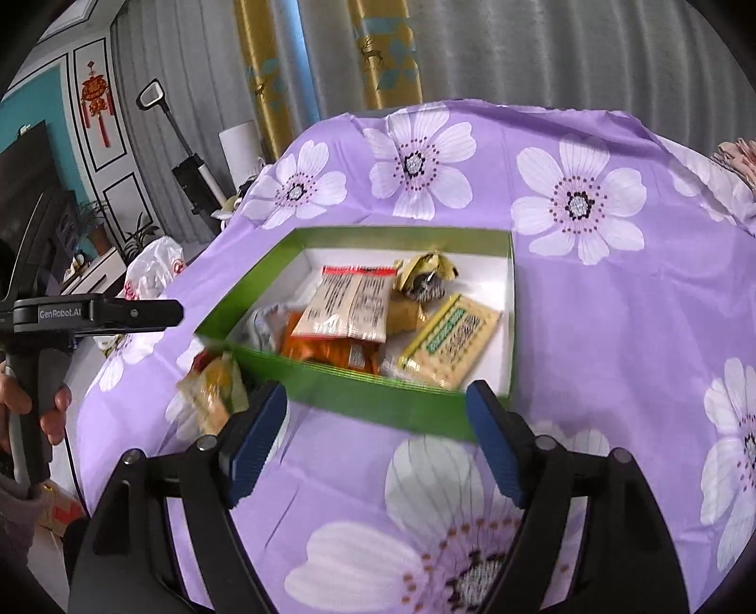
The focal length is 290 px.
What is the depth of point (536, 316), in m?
0.266
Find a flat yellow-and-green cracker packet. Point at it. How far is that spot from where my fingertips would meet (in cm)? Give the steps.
Where the fingertips would meet: pixel (382, 388), depth ≈ 12.9 cm
Flat yellow-and-green cracker packet: pixel (449, 340), depth ≈ 24.2 cm
Forward = object depth - fingertip depth = 24.2 - 12.9 = 11.3 cm
Right of the fingertips ≈ 5.8 cm
Down from the fingertips ≈ -0.9 cm
Total distance = sqrt(forward^2 + right^2 + down^2) = sqrt(11.3^2 + 5.8^2 + (-0.9)^2) = 12.7 cm
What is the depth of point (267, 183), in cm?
60.3
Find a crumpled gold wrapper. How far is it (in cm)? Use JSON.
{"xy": [425, 274], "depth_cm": 27.2}
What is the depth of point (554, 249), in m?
0.351
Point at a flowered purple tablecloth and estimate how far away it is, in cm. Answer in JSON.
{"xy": [591, 331], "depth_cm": 23.3}
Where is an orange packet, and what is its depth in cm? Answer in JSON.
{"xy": [331, 352], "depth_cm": 22.9}
